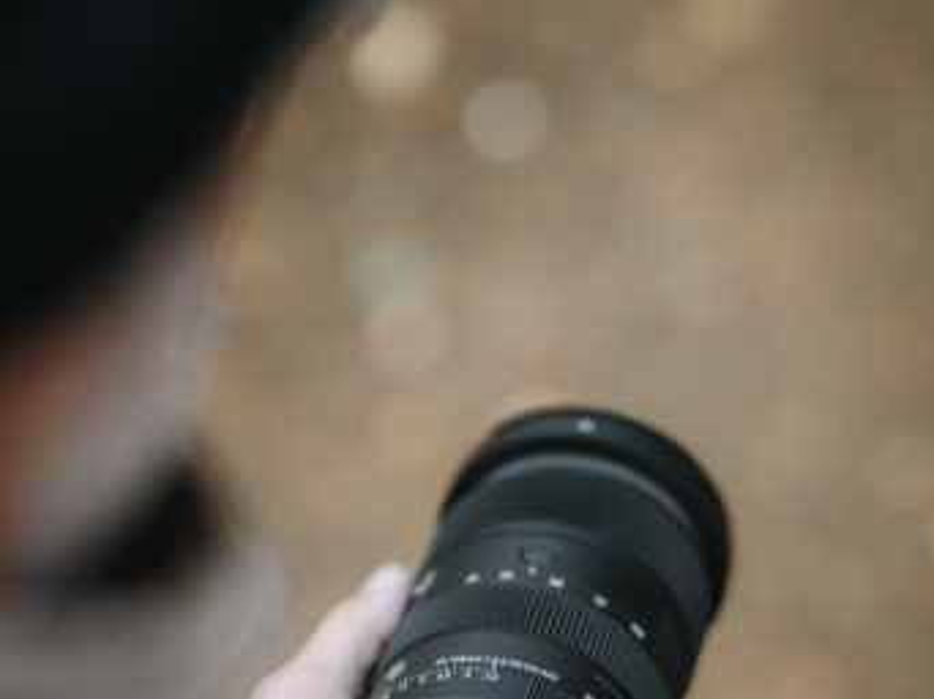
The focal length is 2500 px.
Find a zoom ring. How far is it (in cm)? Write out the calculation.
Position in the image: (547, 629)
Endpoints: (419, 602), (662, 678)
Size in pixels = sqrt((662 - 419)^2 + (678 - 602)^2) = 255 px
Physical size: about 7.0 cm
Depth = focal length * physical size / size in pixels = 2500 * 7.0 / 255 = 68.6 cm
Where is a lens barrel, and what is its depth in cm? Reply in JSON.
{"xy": [555, 610], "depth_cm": 68.7}
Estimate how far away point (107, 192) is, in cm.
39.1
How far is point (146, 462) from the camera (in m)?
0.43
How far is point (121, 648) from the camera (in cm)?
40.9
